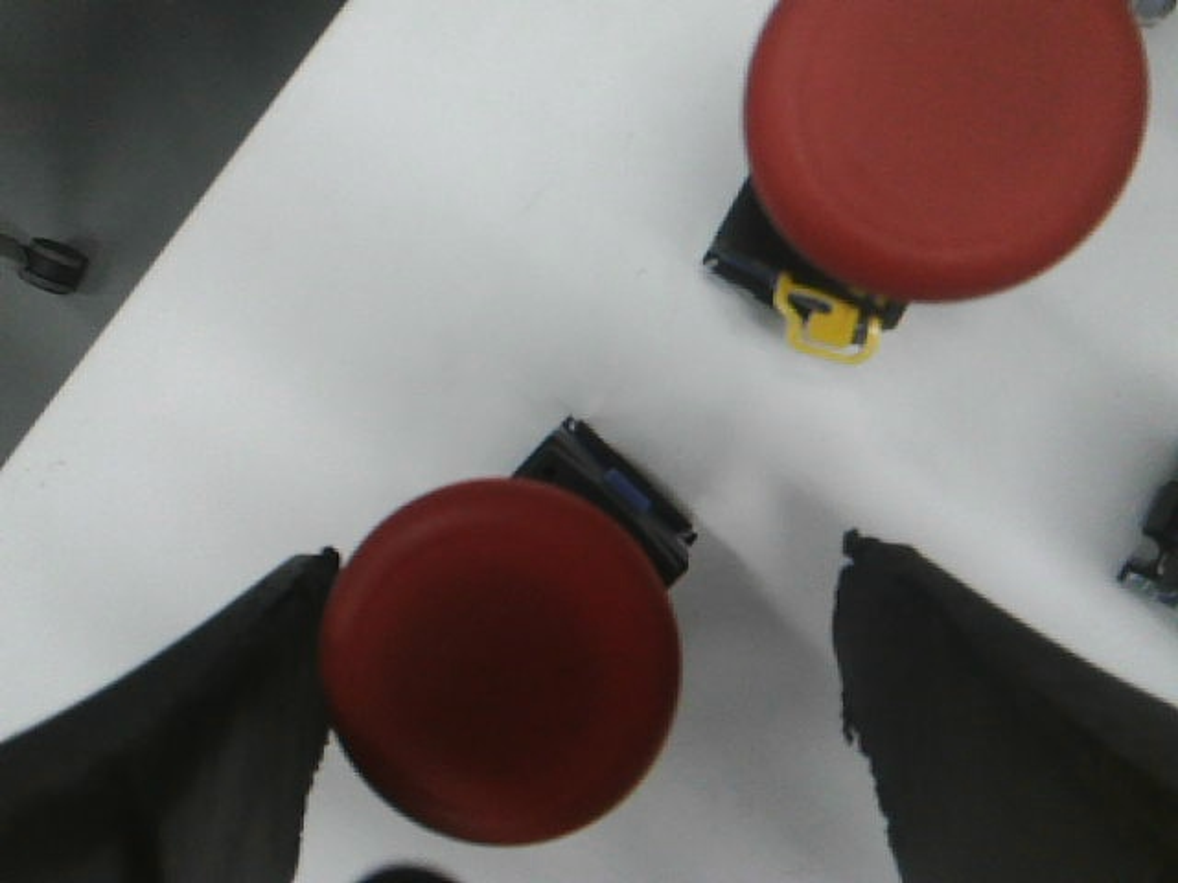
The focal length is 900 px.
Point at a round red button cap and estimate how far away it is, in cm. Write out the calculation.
Pixel: (943, 142)
Edge pixels: (748, 149), (1136, 149)
Size in pixels = 1136 - 748 = 388 px
Actual size: about 3.7 cm
Depth = focal length * actual size / size in pixels = 900 * 3.7 / 388 = 8.6 cm
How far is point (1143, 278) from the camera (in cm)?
15.8
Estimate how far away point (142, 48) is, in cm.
94.1
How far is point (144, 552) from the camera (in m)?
0.17
